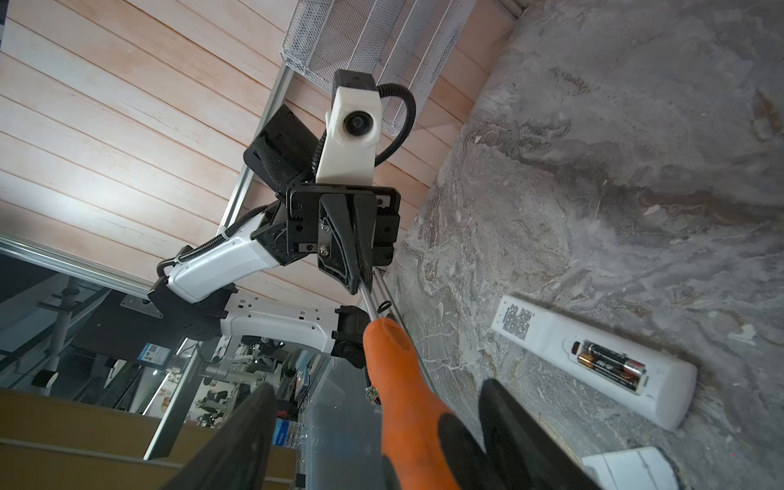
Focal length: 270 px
**Question:** Where is the ribbed black hose near (254, 211) left-right relative to the gripper fingers, and how far? Tell me briefly.
**Answer:** Roughly 16.2 centimeters left for the ribbed black hose near (254, 211).

**Question:** How far should the end effector advance along its axis to be level with the ribbed black hose near (254, 211)? Tell me briefly.
**Answer:** 29.8 centimeters more.

